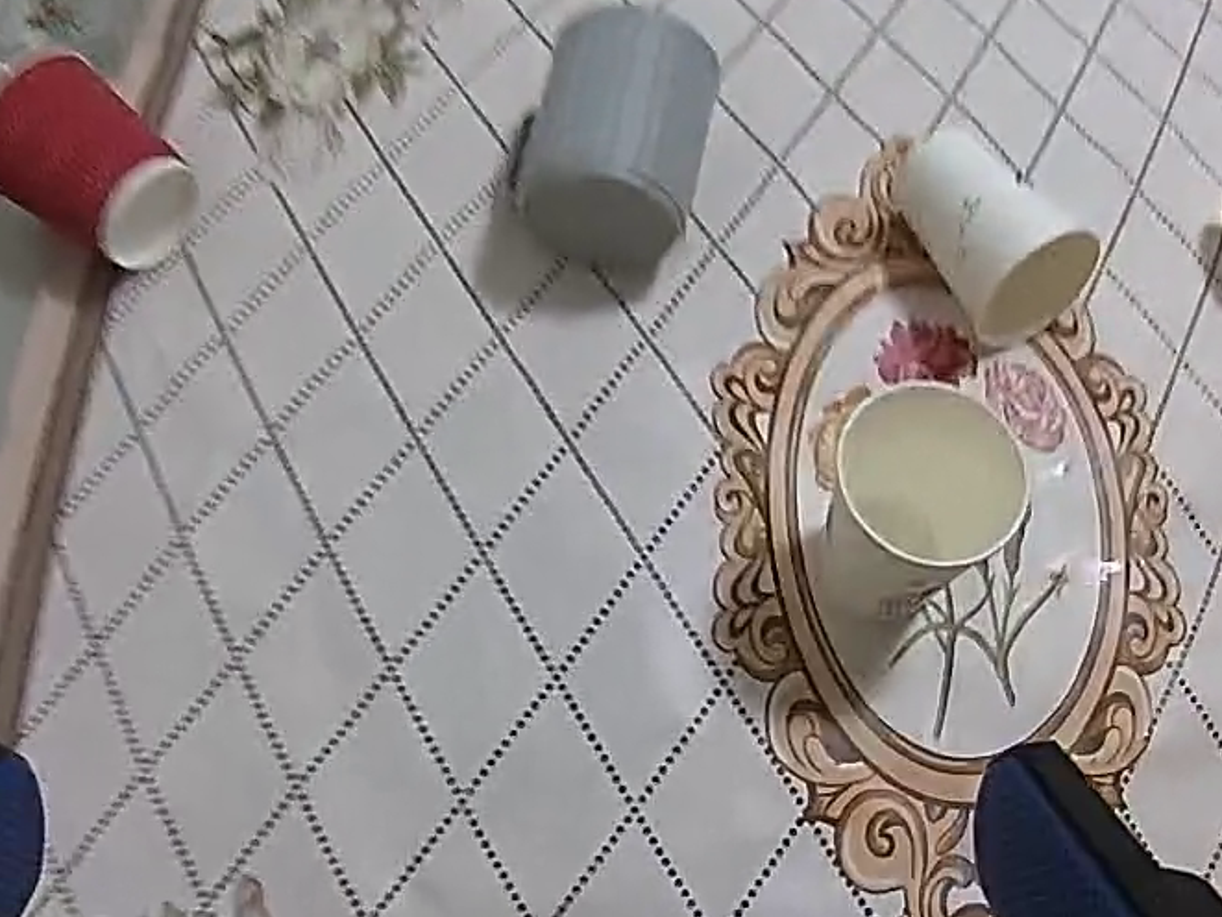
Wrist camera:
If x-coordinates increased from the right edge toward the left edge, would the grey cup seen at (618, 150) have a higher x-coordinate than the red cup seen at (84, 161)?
No.
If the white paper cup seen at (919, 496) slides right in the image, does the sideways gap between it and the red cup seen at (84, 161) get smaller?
No.
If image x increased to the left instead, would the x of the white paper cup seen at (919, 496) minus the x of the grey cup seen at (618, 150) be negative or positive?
Negative.
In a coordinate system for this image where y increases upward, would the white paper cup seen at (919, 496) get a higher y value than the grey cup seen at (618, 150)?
No.
